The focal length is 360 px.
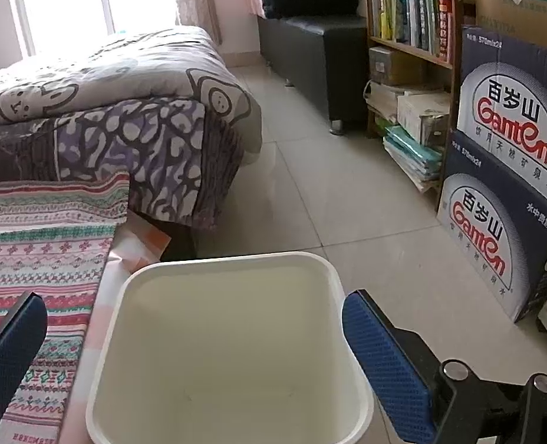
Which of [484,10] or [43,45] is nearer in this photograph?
[484,10]

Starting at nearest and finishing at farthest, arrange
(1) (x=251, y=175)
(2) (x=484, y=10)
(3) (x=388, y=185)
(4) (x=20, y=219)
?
(4) (x=20, y=219) < (2) (x=484, y=10) < (3) (x=388, y=185) < (1) (x=251, y=175)

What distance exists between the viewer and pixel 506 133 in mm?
570

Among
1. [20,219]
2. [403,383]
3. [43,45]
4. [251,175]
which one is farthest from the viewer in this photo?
[43,45]

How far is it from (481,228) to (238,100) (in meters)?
0.573

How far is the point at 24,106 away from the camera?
58.7 centimetres

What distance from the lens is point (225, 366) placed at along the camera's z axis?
1.533 feet

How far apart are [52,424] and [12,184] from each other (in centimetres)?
50.6

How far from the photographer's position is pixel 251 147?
2.394ft

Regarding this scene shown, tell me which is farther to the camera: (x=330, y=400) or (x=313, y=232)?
(x=313, y=232)

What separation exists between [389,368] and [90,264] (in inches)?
14.99

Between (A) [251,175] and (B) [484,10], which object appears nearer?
(B) [484,10]

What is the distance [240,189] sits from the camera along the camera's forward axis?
103.0 cm

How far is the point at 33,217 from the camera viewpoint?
463mm

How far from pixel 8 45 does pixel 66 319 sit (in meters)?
2.834

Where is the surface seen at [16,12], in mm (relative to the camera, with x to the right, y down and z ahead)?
(-1846, -1580, 1865)

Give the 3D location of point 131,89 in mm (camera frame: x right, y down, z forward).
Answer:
(-259, -247, 607)

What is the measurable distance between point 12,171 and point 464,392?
0.725 meters

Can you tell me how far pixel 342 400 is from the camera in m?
0.310

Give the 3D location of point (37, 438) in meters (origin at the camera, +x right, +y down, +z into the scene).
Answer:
(-0.174, 0.180, 0.206)

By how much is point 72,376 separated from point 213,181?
0.442 m

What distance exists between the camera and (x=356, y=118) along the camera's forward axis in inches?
49.28

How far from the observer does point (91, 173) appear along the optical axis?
571 mm
